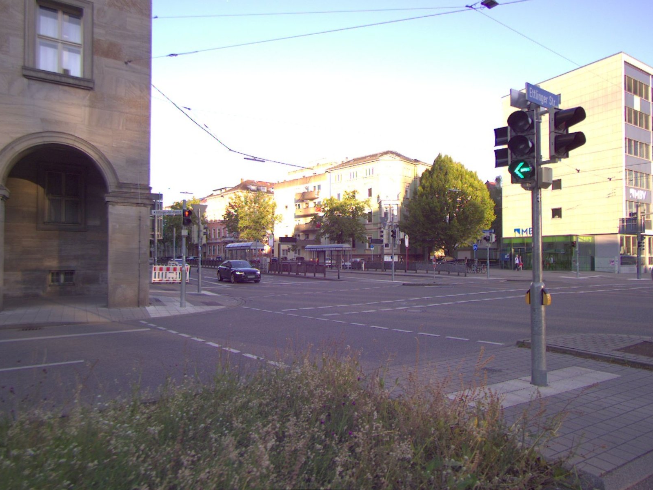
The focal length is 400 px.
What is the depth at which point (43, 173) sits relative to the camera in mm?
14475

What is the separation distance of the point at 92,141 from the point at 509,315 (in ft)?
42.3

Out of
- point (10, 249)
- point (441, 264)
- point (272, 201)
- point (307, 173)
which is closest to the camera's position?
point (10, 249)

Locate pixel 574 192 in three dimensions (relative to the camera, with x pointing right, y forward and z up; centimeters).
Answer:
(2878, 4788, 581)

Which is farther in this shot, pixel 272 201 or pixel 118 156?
pixel 272 201

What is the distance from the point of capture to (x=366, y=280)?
24337 millimetres

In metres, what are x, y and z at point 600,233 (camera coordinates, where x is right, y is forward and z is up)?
(30.32, 45.65, 1.18)

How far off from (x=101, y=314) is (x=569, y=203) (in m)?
51.3

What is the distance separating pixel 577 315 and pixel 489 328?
11.0 ft

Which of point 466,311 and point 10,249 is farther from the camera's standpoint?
point 10,249

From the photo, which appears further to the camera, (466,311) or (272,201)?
(272,201)

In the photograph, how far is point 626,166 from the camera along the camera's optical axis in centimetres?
4582

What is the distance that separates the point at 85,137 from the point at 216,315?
6.63m

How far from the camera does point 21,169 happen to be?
546 inches

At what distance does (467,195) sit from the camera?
54.2m

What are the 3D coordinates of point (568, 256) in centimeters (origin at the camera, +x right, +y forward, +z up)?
(2820, 4799, -129)

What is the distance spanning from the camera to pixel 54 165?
14.4 m

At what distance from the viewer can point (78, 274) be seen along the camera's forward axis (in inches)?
582

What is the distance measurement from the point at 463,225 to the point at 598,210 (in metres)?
15.1

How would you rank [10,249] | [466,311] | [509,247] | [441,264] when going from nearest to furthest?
[466,311] → [10,249] → [441,264] → [509,247]

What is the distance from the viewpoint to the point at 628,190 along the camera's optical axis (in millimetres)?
45824

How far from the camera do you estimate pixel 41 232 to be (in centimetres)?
1419

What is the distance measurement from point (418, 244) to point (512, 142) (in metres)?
61.6
